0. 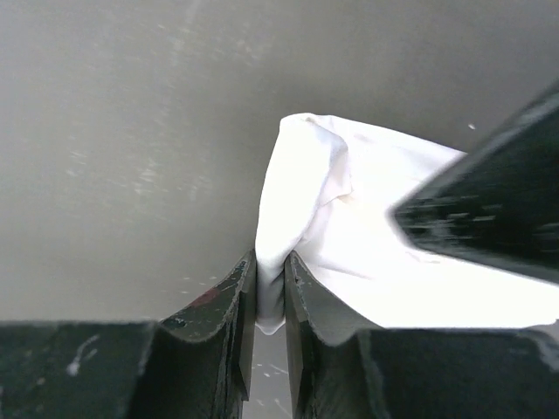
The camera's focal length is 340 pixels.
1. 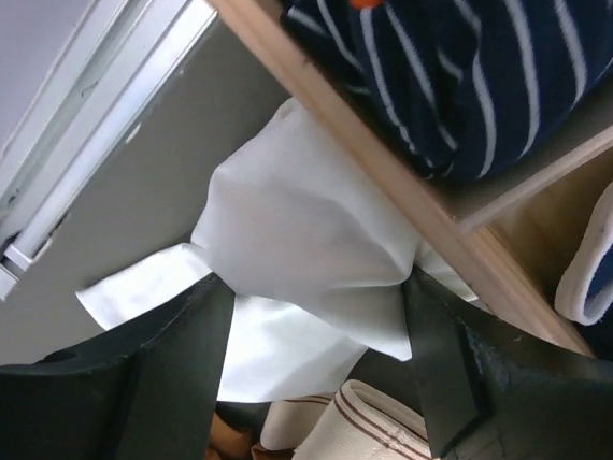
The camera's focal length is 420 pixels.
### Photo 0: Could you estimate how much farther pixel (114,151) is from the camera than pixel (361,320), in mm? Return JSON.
{"result_mm": 55}

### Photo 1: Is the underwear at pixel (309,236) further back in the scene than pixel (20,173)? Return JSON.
{"result": false}

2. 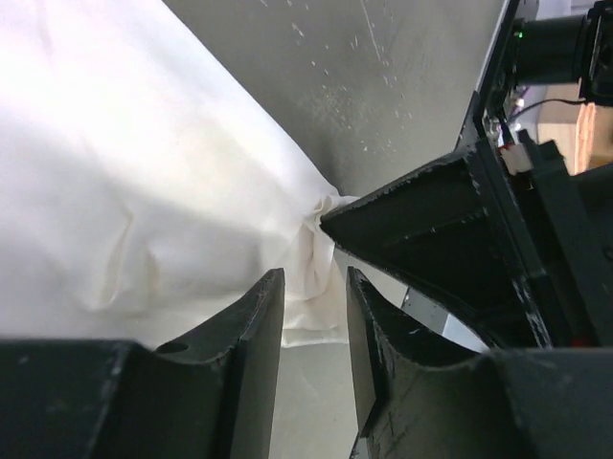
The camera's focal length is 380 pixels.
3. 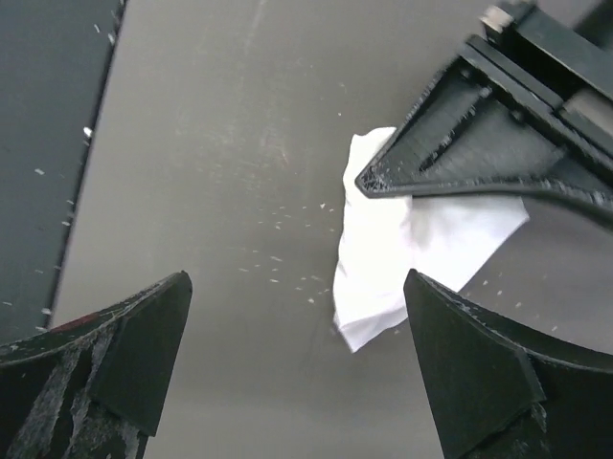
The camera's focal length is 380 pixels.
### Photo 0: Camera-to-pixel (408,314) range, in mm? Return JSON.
{"result_mm": 172}

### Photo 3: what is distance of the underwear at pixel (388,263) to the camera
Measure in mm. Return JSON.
{"result_mm": 214}

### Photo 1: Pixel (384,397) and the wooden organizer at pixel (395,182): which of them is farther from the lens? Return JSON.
{"result": "pixel (384,397)"}

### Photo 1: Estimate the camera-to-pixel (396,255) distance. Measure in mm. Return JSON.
{"result_mm": 118}

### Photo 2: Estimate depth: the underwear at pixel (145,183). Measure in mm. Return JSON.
{"result_mm": 118}

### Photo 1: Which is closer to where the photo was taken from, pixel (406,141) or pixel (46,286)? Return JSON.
{"result": "pixel (406,141)"}

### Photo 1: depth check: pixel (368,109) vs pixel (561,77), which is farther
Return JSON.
{"result": "pixel (368,109)"}

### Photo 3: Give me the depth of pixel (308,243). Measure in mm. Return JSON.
{"result_mm": 222}

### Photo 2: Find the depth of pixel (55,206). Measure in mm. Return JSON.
{"result_mm": 100}

